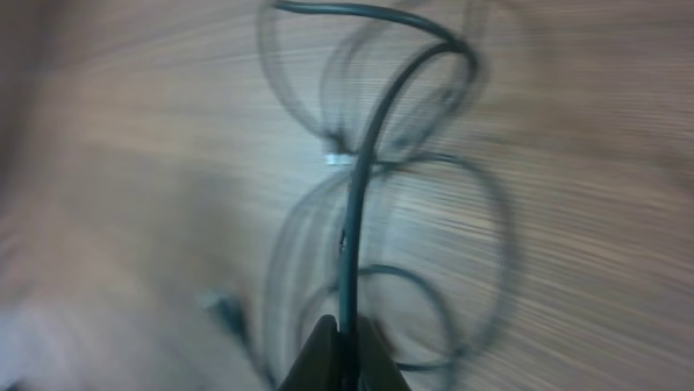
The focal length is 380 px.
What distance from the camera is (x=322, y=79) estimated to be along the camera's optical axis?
0.914ft

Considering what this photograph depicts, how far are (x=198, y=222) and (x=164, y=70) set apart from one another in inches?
7.97

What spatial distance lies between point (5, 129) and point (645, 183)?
1.017m

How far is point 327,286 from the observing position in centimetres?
24.3

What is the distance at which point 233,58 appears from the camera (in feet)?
1.150

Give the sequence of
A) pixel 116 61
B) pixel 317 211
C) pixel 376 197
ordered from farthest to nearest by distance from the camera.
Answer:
pixel 116 61 > pixel 317 211 > pixel 376 197

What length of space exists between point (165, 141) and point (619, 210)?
1.281 feet

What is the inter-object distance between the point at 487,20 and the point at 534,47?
3.3cm

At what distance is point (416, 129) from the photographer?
22.6 cm

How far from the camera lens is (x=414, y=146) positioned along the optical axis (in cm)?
22.5

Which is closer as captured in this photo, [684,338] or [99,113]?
[684,338]

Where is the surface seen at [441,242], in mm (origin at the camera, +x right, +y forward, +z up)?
(51, 205, -26)

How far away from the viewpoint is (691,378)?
0.141m

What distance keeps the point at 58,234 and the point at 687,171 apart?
2.138ft

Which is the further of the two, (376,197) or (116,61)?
(116,61)

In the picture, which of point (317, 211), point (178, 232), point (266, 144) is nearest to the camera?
point (317, 211)

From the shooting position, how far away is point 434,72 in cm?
22.6

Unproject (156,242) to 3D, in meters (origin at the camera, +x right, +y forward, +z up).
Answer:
(-0.187, 0.369, -0.046)

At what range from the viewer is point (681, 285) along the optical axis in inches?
5.76

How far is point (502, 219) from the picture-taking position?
7.45 inches

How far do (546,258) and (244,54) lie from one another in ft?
0.968

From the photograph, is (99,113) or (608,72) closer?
(608,72)

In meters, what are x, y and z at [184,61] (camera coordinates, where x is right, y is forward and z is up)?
(-0.174, 0.402, 0.144)
